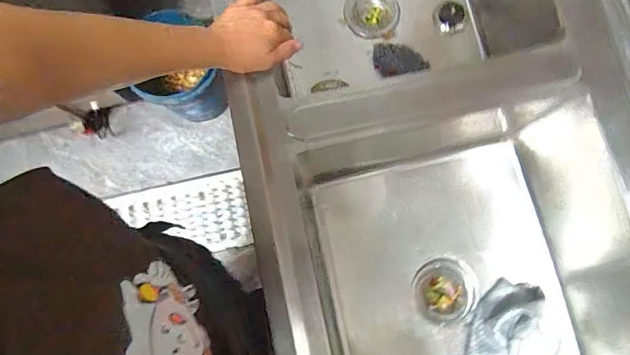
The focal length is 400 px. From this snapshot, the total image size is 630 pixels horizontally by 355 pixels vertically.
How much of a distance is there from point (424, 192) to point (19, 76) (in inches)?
23.56

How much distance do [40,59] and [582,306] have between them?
80.3 centimetres

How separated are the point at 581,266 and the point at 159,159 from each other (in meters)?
1.18

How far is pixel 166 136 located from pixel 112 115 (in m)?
0.16

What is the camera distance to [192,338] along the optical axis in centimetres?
28.0

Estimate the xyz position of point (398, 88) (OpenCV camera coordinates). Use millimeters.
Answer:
(110, -115, 510)

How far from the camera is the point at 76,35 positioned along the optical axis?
0.37 meters

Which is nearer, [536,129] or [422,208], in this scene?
[536,129]

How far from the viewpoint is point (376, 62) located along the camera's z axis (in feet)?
2.54

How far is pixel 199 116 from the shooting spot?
4.267 ft

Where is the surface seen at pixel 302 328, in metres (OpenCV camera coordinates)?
(-0.018, 0.243, 0.648)

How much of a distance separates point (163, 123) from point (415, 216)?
3.058 ft

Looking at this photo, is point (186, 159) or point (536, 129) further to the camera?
point (186, 159)

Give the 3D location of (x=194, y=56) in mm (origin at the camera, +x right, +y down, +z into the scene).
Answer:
(-135, -137, 462)

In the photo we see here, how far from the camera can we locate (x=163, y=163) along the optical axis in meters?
1.31

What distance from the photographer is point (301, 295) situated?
65.8 centimetres

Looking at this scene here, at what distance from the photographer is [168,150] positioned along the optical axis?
1329 mm

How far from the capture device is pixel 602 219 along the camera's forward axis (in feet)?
1.92

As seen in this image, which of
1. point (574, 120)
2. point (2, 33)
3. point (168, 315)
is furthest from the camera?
point (574, 120)

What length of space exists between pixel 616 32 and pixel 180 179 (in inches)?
45.80

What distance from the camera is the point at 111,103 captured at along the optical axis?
1.23 metres

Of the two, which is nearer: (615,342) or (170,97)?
(615,342)

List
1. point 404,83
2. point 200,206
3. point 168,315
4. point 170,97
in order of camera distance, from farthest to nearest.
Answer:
1. point 200,206
2. point 170,97
3. point 404,83
4. point 168,315
